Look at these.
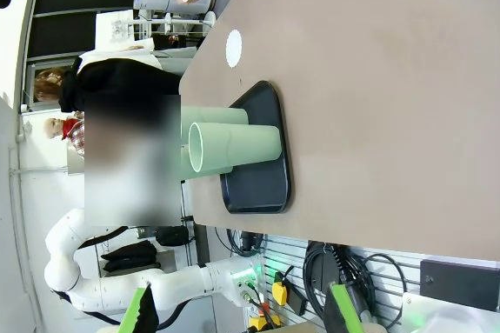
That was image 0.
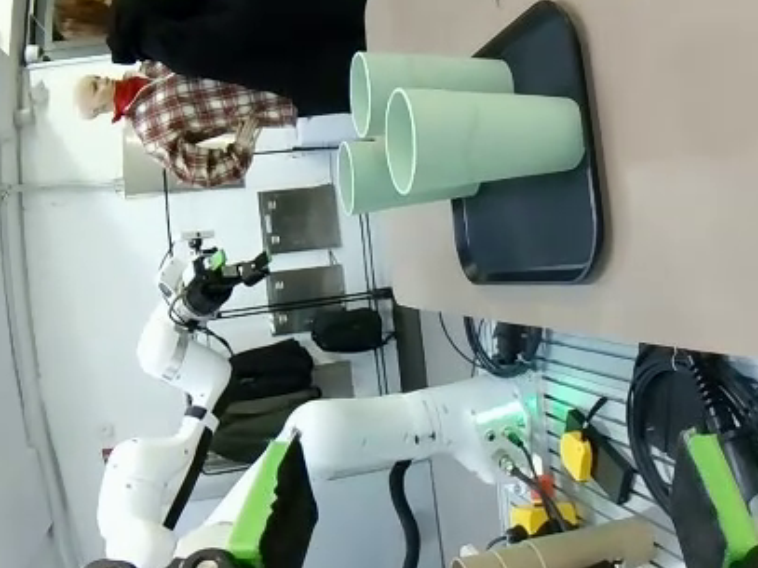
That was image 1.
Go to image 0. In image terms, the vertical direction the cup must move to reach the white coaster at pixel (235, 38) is up.
